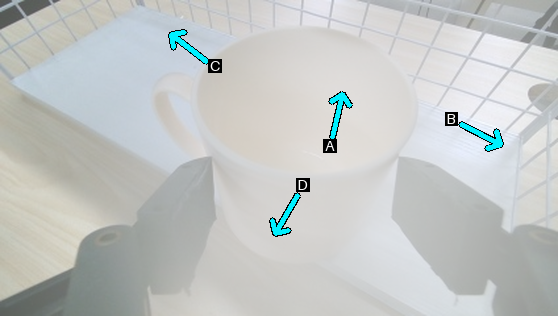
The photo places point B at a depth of 0.205m.
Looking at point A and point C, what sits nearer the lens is point A.
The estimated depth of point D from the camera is 0.128m.
